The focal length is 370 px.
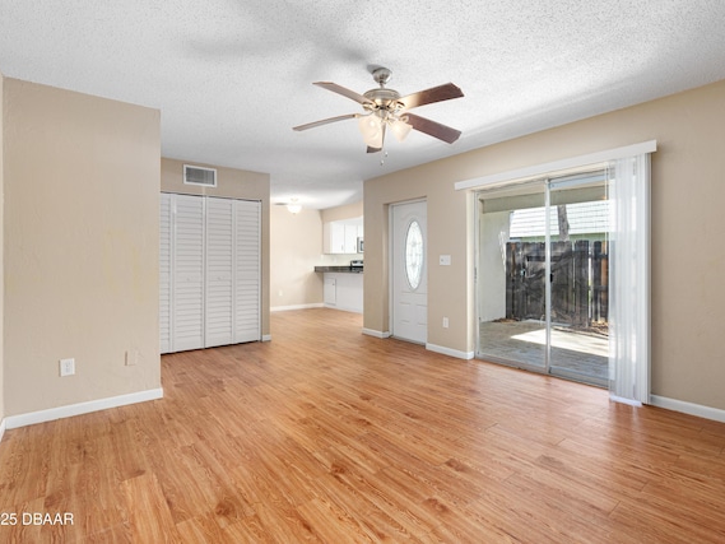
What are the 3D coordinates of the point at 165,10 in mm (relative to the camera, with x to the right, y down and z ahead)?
(-1035, -1374, 2018)

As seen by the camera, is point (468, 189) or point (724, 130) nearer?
point (724, 130)

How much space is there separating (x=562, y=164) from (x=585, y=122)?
0.40 m

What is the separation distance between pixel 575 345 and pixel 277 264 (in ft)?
21.6

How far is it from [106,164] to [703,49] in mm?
4275

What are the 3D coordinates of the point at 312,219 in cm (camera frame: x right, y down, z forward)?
(-121, -129, 934)

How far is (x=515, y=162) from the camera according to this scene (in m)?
3.92

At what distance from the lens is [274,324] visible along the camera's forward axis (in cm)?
701

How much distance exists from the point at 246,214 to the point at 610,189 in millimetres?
4393

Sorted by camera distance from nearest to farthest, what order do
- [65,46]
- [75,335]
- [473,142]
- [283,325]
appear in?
[65,46] < [75,335] < [473,142] < [283,325]

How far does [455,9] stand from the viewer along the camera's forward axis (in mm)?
1948

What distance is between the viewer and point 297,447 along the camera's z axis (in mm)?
2383

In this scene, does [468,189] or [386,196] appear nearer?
[468,189]

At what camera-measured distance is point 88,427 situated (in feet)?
9.02

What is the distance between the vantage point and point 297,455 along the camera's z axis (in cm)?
229

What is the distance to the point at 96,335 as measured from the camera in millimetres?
3059

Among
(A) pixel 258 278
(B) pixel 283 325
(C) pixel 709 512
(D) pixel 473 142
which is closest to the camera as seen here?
(C) pixel 709 512

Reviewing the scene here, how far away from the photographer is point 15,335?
2.79 m

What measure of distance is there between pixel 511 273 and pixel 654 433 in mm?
2115

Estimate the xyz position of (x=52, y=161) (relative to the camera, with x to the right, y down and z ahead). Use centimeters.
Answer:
(-230, -83, 290)

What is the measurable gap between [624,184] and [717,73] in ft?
2.91

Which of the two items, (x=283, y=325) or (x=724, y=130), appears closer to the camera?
(x=724, y=130)

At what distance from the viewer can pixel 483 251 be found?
14.7 feet
